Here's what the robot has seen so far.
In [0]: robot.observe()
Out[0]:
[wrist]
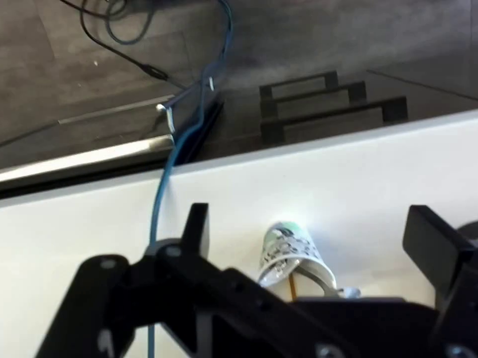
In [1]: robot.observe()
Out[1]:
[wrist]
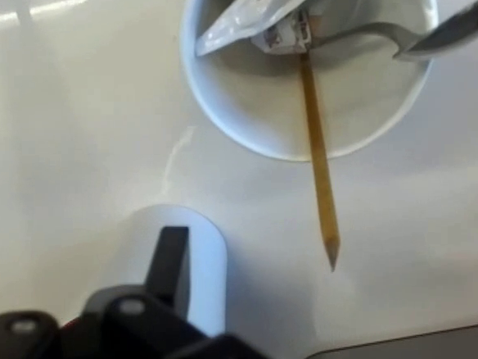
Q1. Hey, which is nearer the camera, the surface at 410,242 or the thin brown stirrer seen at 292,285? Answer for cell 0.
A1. the surface at 410,242

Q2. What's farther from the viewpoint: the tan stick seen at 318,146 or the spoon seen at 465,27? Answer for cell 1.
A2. the tan stick

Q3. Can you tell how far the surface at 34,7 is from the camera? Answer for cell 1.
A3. 0.327 meters

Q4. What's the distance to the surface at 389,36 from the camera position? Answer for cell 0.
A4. 1.210 meters

